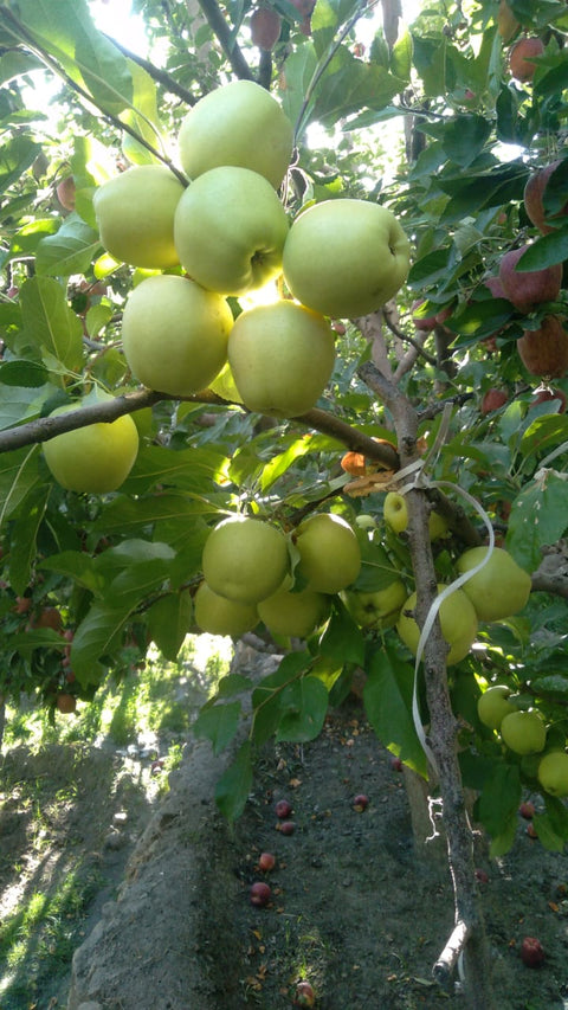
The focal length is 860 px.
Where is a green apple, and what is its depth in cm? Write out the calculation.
Pixel: (231, 231)
Edge pixels: (225, 166), (236, 295)
Apparent size = √((236 - 225)² + (295 - 166)²) = 129 px
True size ≈ 6.8 cm
Depth = focal length · true size / apparent size = 860 · 6.8 / 129 = 45.3 cm
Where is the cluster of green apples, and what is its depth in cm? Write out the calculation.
Pixel: (270, 576)
Edge pixels: (194, 599), (359, 549)
Apparent size = √((359 - 194)² + (599 - 549)²) = 172 px
True size ≈ 13.3 cm
Depth = focal length · true size / apparent size = 860 · 13.3 / 172 = 66.5 cm
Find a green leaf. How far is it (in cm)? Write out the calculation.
Pixel: (393, 707)
Edge pixels: (375, 647), (423, 777)
Apparent size = √((423 - 375)² + (777 - 647)²) = 139 px
True size ≈ 11.8 cm
Depth = focal length · true size / apparent size = 860 · 11.8 / 139 = 73.0 cm
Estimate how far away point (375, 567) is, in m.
0.743
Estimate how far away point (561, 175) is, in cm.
66.1
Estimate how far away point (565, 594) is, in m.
0.939
